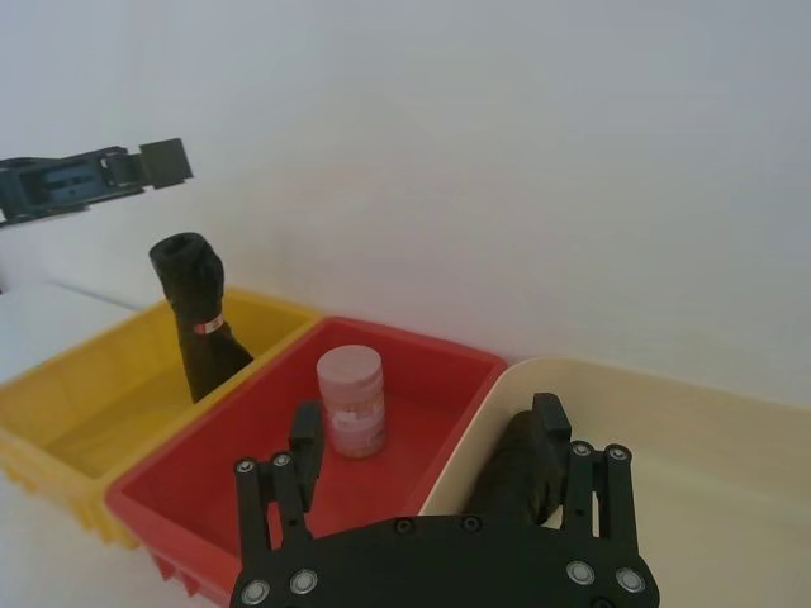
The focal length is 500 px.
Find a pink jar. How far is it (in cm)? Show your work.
Location: (350, 370)
Edges: (347, 346), (356, 457)
Apparent span = √((356 - 347)² + (457 - 346)²) = 111 px
Real span ≈ 9.0 cm
Depth = focal length × real span / apparent span = 500 × 9.0 / 111 = 40.5 cm
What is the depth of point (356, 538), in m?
0.109
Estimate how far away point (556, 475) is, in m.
0.148
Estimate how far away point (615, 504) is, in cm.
13.4
